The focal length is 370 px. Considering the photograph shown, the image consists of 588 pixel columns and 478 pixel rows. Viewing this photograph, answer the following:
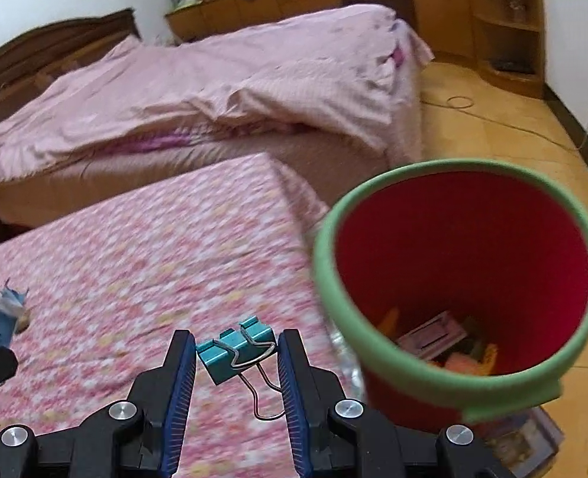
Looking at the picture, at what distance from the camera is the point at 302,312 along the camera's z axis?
265mm

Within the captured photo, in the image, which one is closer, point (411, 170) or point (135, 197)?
point (411, 170)

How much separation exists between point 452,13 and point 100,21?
2652mm

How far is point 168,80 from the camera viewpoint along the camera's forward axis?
1.34m

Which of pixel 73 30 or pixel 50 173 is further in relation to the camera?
pixel 73 30

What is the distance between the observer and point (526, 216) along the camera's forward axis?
31.2 centimetres

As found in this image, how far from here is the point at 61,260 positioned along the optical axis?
15.30 inches

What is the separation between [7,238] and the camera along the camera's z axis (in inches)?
58.26

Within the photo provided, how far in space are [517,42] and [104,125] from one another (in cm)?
247.3

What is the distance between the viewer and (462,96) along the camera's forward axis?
1.92 meters

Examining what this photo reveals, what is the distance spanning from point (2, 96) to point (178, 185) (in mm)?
2069

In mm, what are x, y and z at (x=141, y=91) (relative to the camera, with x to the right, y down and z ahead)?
(-606, -610, 1316)

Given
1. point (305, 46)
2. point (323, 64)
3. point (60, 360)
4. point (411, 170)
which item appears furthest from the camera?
point (305, 46)

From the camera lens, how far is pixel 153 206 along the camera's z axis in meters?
0.44

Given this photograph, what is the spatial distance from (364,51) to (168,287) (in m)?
1.00

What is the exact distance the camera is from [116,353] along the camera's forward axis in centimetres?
26.4

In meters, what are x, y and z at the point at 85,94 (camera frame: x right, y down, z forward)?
(-1.138, -0.830, 1.692)

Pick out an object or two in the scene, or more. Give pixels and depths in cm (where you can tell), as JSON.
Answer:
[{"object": "green-rimmed red fabric bin", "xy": [461, 374]}, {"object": "teal metal binder clip", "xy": [234, 349], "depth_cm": 11.8}]
